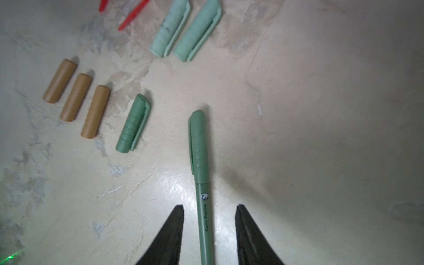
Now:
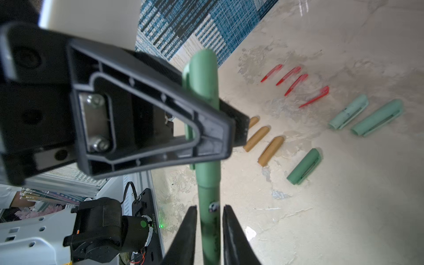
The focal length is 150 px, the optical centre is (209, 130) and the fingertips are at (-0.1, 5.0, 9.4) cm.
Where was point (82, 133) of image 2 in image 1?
out of view
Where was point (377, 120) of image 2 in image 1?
[197, 33]
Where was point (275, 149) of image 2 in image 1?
[102, 107]
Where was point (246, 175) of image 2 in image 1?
[79, 155]
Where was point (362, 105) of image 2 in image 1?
[183, 11]
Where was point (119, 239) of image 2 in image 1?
out of view
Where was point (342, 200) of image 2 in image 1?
[175, 154]
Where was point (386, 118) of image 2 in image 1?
[206, 27]
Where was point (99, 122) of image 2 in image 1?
out of view
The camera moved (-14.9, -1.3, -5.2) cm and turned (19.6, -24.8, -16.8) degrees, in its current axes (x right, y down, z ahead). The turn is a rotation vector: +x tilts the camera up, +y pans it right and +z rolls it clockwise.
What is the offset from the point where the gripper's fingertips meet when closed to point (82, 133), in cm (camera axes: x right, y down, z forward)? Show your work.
In image 1: out of view, so can't triangulate
Estimated depth: about 7.6 cm
Right of the camera = (x - centre x) * depth / focal length = (82 - 209) * 7.6 / 150 = -6.4 cm
Down from the camera = (y - centre y) * depth / focal length = (133 - 130) * 7.6 / 150 = 0.2 cm
Offset = (right, down, depth) - fingertips = (-6.4, 0.2, 7.6) - (-0.1, 5.0, 9.4) = (-6.3, -4.8, -1.8) cm
If I closed now, would that point be between the fingertips? no
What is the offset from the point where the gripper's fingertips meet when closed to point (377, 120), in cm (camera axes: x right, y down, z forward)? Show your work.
In image 1: (197, 33)
Lens distortion: small
With the camera's turn undone = (197, 33) rotated by (-19.6, 24.8, 16.8) degrees = (282, 99)
Disparity in x = 282 - 377 = -95 px
Pixels from centre = 282 - 209 = 73 px
Depth = (focal length * move right - pixels from centre * move ahead) / disparity = (150 * (-14.9) - 73 * (-5.2)) / (-95) = (-2235 - (-379.6)) / (-95) = -1855.4 / (-95) = 19.5 cm
Right of the camera: about 22.0 cm
Down from the camera: about -1.2 cm
Offset = (right, down, depth) - fingertips = (22.0, -1.2, 19.5) - (-0.1, 5.0, 9.4) = (22.1, -6.2, 10.1) cm
If I closed now, would that point be between the fingertips? no
